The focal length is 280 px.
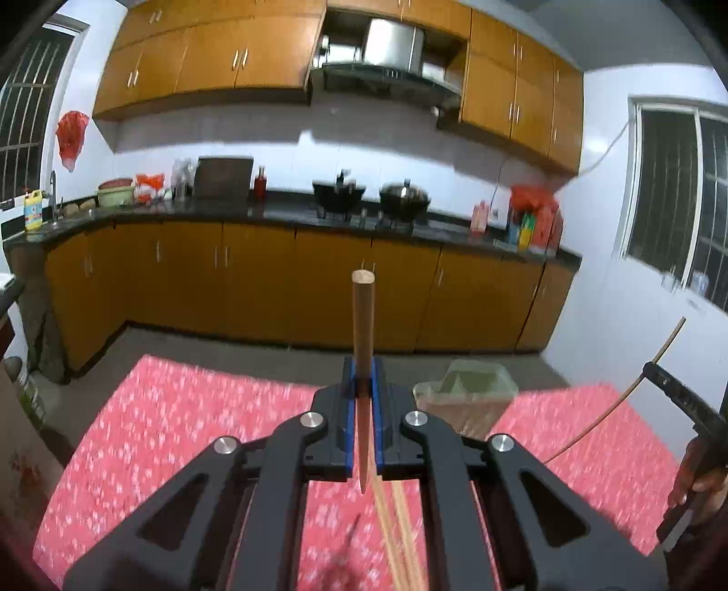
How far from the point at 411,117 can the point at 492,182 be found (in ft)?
2.673

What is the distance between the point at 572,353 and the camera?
1.624 meters

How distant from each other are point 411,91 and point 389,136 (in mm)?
399

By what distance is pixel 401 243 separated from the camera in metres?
1.423

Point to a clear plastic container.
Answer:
(469, 396)

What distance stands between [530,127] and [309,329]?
198.7cm

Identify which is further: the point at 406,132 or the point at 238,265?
the point at 406,132

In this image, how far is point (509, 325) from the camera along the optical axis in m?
1.742

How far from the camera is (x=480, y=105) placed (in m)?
1.326

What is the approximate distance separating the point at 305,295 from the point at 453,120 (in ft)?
4.660

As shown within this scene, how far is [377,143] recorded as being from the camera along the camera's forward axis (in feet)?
5.618

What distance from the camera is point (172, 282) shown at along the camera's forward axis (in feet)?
4.365

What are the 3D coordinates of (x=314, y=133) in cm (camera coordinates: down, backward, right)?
(-109.4, -163.4, -32.6)

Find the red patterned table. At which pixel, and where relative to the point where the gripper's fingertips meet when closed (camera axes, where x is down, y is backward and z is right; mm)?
(182,418), offset (156, -209, -280)

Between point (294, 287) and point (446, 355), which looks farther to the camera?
point (446, 355)

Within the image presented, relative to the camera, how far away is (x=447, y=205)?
193.7 centimetres

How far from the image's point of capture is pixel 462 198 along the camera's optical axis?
1.933 m

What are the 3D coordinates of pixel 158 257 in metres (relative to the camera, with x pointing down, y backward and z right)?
(-0.223, -1.256, -1.150)

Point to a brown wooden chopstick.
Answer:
(363,328)

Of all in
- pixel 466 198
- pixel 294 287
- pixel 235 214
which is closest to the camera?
pixel 235 214
